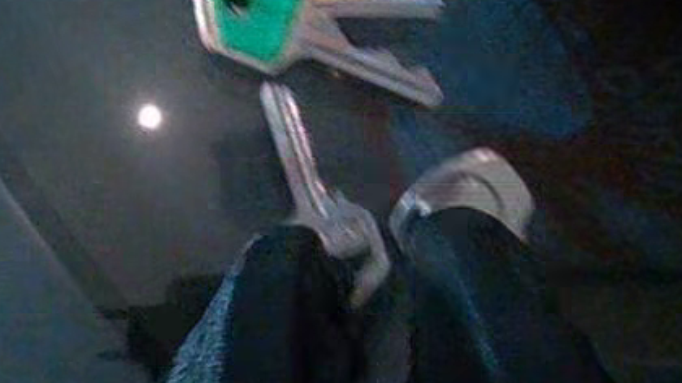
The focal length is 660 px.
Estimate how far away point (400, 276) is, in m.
0.114
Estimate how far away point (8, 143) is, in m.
0.124
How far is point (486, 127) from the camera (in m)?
0.136
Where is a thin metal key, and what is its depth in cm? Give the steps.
Pixel: (346, 228)
Edge pixels: (266, 119), (376, 288)
Apparent size = √((376 − 266)² + (288 − 119)²) = 202 px
Real size ≈ 3.7 cm
Distance from the camera = focal length × real size / apparent size = 660 × 3.7 / 202 = 12.1 cm
